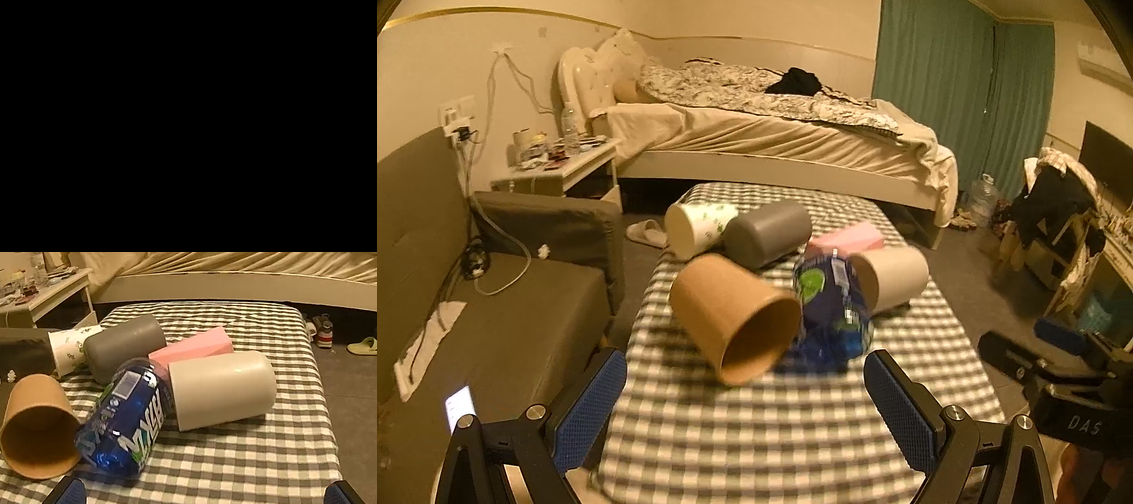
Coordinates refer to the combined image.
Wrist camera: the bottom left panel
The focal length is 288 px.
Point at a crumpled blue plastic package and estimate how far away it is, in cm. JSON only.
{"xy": [125, 424], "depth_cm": 23.6}
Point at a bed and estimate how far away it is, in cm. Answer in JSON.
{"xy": [253, 261], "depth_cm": 117.7}
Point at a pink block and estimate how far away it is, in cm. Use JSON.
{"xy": [192, 349], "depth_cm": 32.3}
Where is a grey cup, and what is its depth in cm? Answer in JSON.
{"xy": [123, 347], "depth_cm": 34.9}
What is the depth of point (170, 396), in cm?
28.2
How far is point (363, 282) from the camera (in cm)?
110.4
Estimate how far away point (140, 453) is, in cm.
23.9
